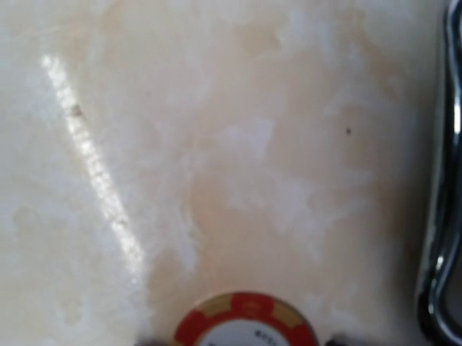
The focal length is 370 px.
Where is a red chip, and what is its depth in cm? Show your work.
Location: (238, 318)
Edges: (184, 319), (304, 319)
Span in the image = 304 - 184 = 120 px
Physical span: about 3.2 cm
Distance = focal length * physical span / span in the image = 370 * 3.2 / 120 = 9.9 cm
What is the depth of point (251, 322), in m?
0.094
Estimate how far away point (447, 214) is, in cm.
8.1
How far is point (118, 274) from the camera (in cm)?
9.6
